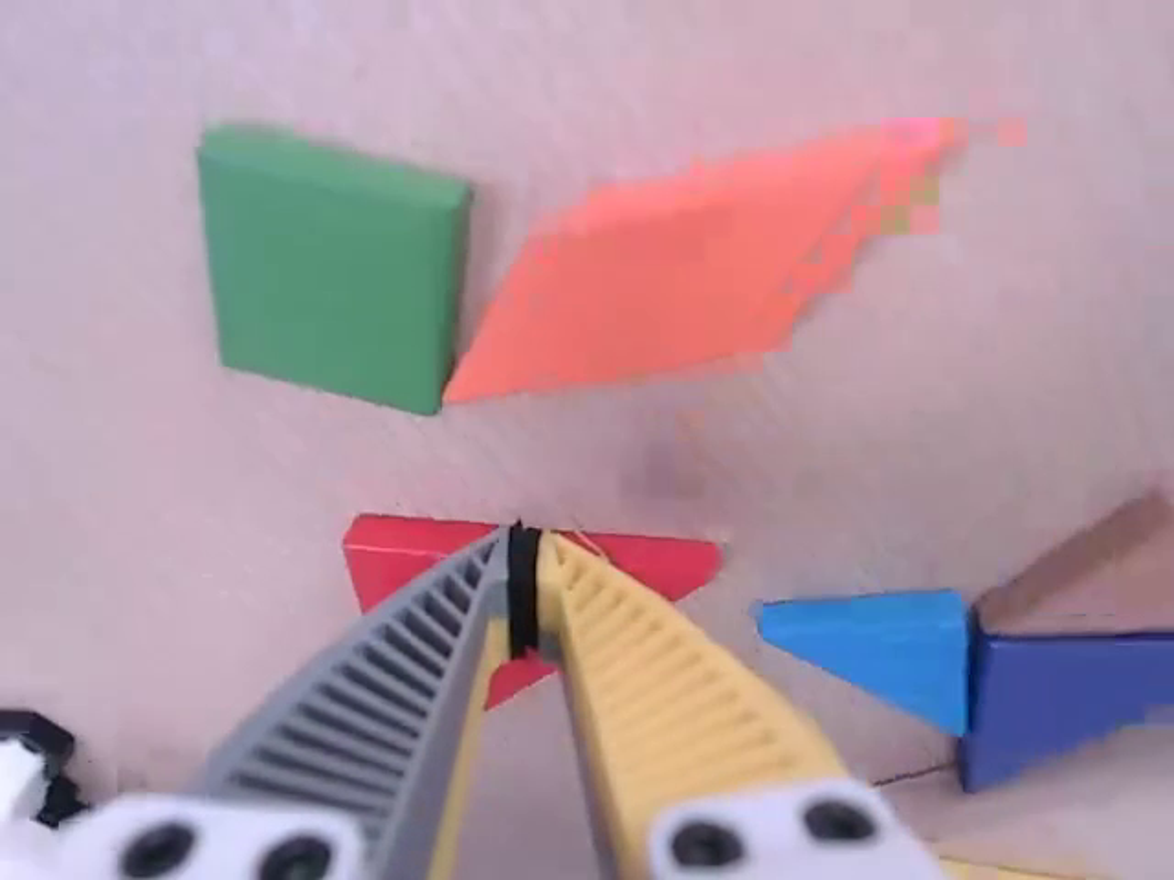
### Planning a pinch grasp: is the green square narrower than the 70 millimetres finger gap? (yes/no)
yes

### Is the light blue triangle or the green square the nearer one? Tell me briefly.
The green square is nearer.

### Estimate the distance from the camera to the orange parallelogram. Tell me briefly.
It's 110 millimetres away.

